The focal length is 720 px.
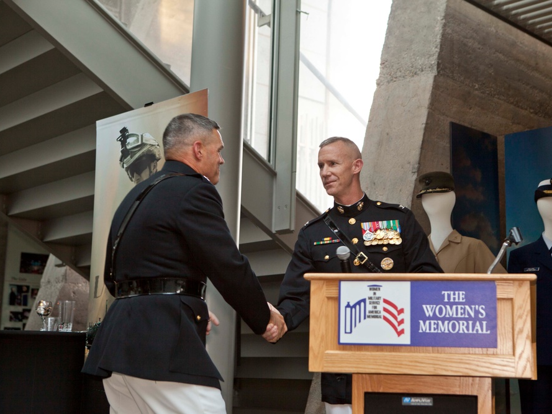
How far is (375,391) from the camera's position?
6.75ft

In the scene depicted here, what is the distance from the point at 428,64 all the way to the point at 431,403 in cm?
314

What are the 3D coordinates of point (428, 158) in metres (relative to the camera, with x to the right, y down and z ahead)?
(0.96, -0.31, 4.51)

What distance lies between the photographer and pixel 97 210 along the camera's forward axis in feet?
15.0

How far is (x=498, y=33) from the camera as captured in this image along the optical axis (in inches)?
204

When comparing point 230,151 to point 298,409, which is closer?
point 230,151

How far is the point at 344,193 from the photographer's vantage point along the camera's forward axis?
3.13 metres

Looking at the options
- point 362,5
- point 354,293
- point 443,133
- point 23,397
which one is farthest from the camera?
point 362,5

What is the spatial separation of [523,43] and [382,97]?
130cm

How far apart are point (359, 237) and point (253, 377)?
334 cm

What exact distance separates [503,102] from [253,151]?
6.06ft

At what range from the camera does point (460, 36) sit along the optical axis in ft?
15.9

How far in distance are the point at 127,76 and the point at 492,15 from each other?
2624mm

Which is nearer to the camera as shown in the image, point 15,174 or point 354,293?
point 354,293

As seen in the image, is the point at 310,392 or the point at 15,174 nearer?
the point at 310,392

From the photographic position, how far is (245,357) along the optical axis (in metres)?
6.17

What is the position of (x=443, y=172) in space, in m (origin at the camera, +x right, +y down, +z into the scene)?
(0.96, -0.19, 4.08)

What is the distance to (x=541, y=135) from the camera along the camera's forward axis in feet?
15.1

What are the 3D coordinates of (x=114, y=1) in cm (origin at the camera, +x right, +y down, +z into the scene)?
(-108, -138, 481)

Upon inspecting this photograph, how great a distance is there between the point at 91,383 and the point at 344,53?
9.89 ft

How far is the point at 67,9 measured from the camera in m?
4.63

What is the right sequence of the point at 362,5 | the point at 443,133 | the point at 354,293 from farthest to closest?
the point at 362,5, the point at 443,133, the point at 354,293

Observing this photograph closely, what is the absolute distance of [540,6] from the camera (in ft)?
16.1
